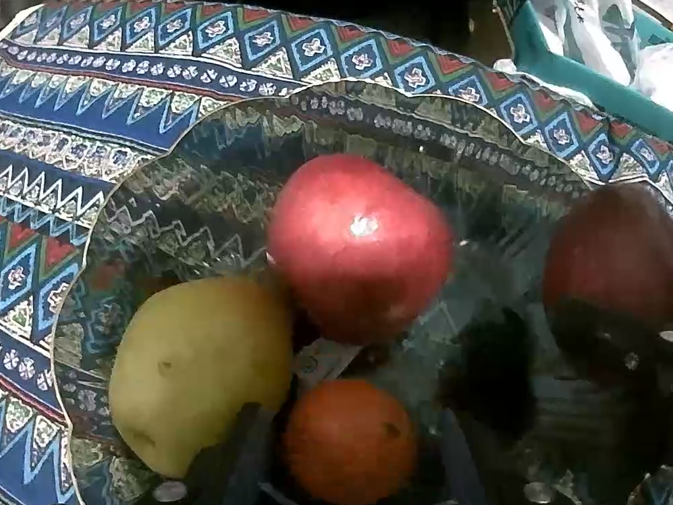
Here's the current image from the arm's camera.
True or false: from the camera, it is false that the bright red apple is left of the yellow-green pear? true
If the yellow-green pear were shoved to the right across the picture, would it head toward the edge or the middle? the middle
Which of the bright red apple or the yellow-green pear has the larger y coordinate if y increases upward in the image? the bright red apple
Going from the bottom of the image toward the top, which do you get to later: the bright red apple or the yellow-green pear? the bright red apple
